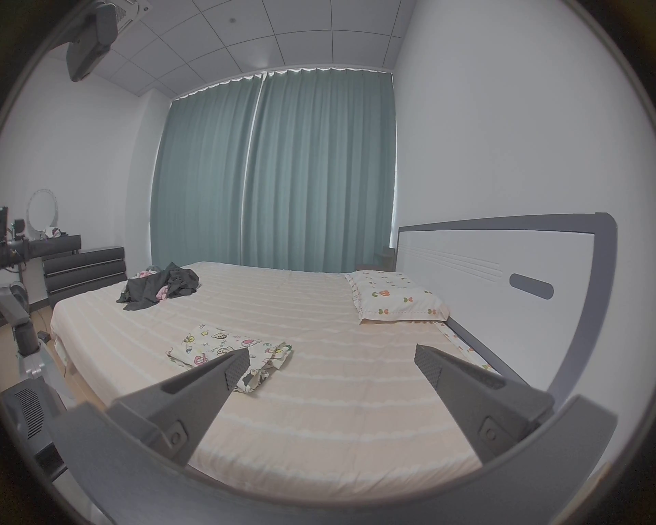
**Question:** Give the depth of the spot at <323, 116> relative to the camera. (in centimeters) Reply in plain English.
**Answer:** Maybe 162 centimetres.

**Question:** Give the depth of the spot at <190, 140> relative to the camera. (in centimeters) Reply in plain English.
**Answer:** Maybe 171 centimetres.

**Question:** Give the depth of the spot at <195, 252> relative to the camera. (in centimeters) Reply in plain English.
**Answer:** Maybe 194 centimetres.

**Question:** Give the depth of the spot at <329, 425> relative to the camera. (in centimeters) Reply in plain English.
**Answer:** Maybe 26 centimetres.

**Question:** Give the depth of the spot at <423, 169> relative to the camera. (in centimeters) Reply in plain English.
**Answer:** Maybe 105 centimetres.

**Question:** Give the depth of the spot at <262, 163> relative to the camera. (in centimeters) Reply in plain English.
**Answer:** Maybe 174 centimetres.

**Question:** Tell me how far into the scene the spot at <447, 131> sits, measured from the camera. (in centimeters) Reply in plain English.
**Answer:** 71 centimetres from the camera.

